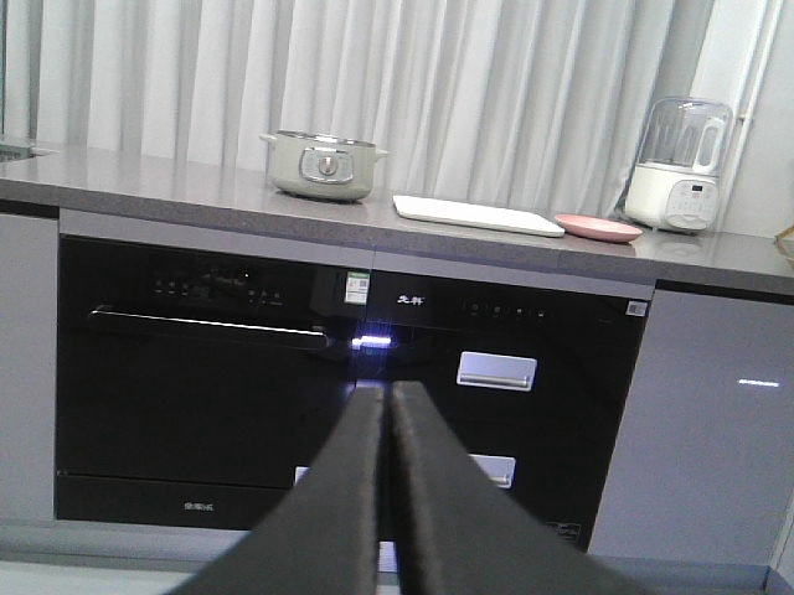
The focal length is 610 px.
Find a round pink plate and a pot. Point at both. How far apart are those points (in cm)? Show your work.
Round pink plate: at (593, 228), depth ≈ 136.4 cm
Pot: at (318, 166), depth ≈ 133.4 cm
Offset in the image plane ≈ 62.2 cm
Depth offset = 136.4 - 133.4 = 3.0 cm
Straight-line distance = √(offset in the image plane² + depth offset²) = √(62.2² + 3.0²) = 62.3 cm
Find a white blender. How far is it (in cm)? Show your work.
Position in the image: (674, 192)
Edges: (668, 229), (688, 99)
Apparent size = √((688 - 668)² + (229 - 99)²) = 132 px
Physical size ≈ 35.6 cm
Distance from the camera = focal length × physical size / apparent size = 610 × 35.6 / 132 = 164.5 cm
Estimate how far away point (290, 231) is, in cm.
117.8
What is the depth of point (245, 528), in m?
1.343
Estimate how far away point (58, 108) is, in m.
1.705
